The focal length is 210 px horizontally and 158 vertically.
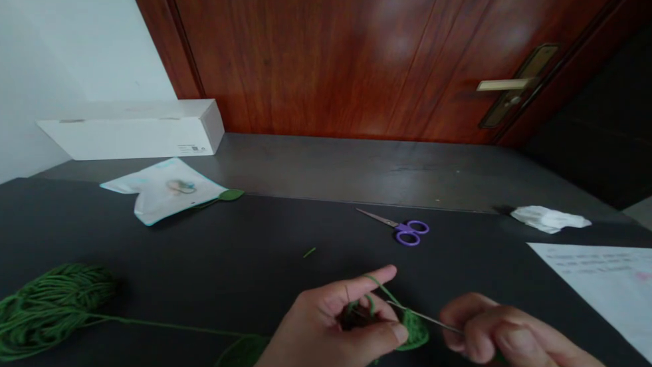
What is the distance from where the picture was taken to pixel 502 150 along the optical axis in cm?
72.8

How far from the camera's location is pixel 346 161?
0.579 meters

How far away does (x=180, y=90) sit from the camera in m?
0.625

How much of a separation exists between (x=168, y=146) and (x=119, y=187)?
21.9 cm

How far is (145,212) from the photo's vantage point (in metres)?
0.313

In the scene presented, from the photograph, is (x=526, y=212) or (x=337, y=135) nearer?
(x=526, y=212)

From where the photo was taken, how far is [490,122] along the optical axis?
2.305 feet

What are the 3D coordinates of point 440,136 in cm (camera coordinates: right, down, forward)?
(36.3, -19.6, 74.8)

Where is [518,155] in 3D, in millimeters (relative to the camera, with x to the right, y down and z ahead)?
(553, -105, 696)

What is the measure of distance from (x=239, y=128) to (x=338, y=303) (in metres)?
0.770

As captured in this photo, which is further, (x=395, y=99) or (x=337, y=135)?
(x=337, y=135)

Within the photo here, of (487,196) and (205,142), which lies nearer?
(487,196)

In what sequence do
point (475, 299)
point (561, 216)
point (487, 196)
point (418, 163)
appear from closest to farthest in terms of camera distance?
point (475, 299) → point (561, 216) → point (487, 196) → point (418, 163)

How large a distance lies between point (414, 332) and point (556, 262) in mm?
304

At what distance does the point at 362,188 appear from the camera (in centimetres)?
44.5

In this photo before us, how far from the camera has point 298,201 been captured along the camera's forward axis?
0.367 m

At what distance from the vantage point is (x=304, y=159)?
57.1 cm

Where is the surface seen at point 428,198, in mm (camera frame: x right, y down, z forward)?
(197, 42, 439)

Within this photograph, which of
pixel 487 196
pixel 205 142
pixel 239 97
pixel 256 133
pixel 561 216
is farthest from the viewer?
pixel 256 133

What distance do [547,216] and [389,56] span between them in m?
0.562

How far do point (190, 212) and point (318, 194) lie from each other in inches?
9.20

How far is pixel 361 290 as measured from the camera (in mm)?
159

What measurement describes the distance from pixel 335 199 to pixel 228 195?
0.662 ft
